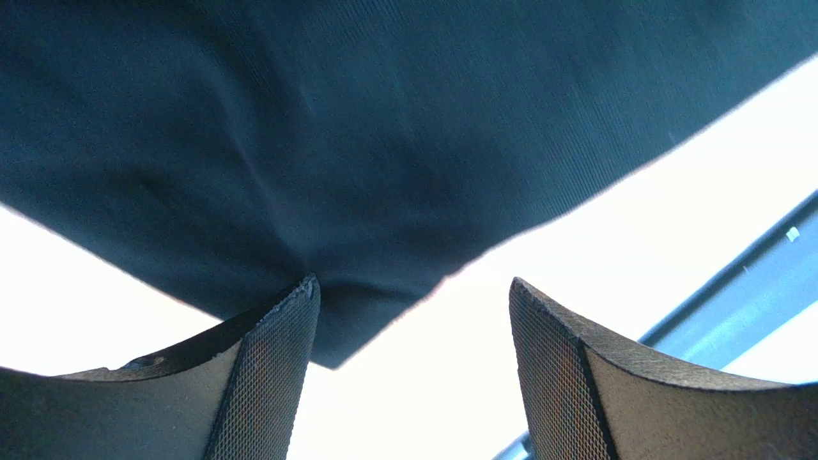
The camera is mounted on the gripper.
How far is the black cloth at x=254, y=142 from the end effector fingertips (centimetres)? roughly 7 cm
